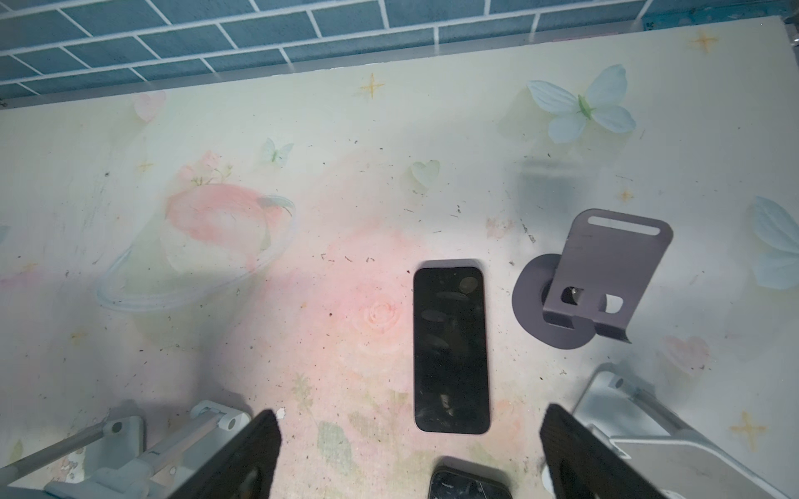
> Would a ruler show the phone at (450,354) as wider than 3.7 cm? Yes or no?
yes
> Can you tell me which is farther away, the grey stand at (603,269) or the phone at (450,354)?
the phone
